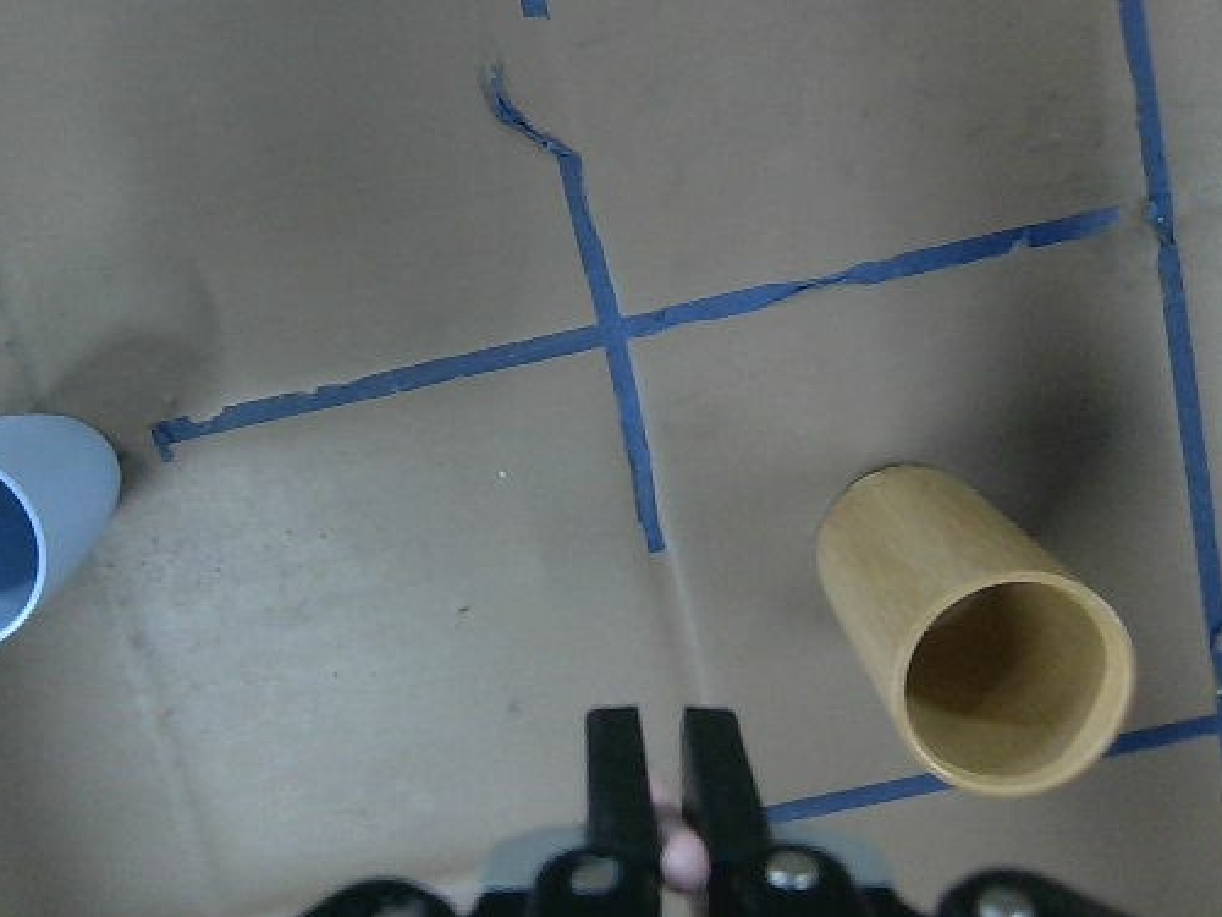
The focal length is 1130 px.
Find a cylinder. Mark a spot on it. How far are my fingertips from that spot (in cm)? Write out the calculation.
Where the fingertips would meet: pixel (663, 788), depth ≈ 16.0 cm
Cylinder: pixel (998, 663), depth ≈ 45.4 cm
Ahead = object depth − fingertip depth = 45.4 − 16.0 = 29.4 cm
Right of the fingertips ≈ 15.5 cm
Down from the fingertips ≈ 6.1 cm
Straight-line distance = √(ahead² + right² + down²) = √(29.4² + 15.5² + 6.1²) = 33.8 cm
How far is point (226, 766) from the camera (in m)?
0.527
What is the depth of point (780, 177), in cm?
47.4
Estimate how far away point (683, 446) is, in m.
0.495
